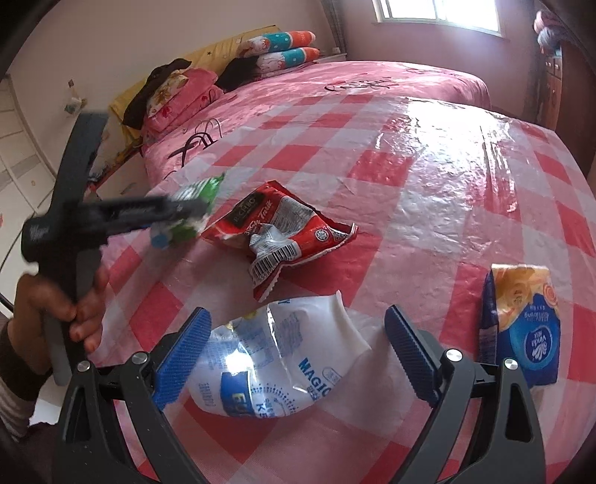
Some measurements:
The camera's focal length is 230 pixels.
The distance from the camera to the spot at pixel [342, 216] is 172 mm.
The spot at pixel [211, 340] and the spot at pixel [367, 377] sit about 83 mm from each other.
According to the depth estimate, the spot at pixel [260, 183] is 236 mm from the camera.
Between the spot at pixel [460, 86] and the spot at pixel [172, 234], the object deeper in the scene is the spot at pixel [460, 86].
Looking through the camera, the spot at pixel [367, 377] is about 98 mm away.
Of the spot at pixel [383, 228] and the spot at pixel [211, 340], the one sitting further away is the spot at pixel [383, 228].
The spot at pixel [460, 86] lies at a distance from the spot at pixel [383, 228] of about 1058 mm.
